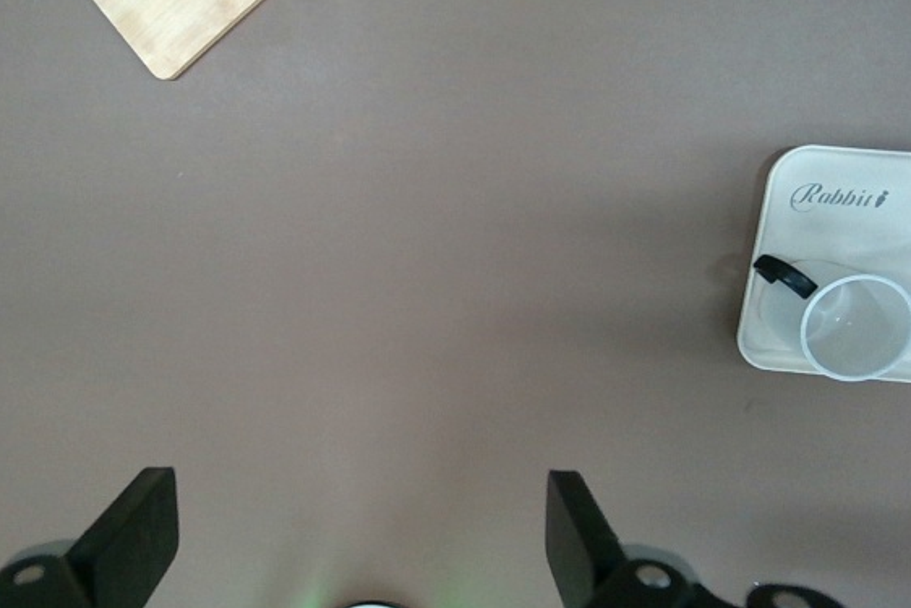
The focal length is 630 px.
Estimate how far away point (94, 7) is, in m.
0.600
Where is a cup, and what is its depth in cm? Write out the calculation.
Position in the image: (846, 320)
Endpoints: (824, 373), (839, 267)
Apparent size = √((839 - 824)² + (373 - 267)²) = 107 px
Real size ≈ 9.5 cm
Distance from the camera = focal length × real size / apparent size = 630 × 9.5 / 107 = 55.9 cm
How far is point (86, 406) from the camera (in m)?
0.688
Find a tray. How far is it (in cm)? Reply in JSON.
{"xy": [837, 203], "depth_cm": 59.1}
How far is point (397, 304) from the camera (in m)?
0.641
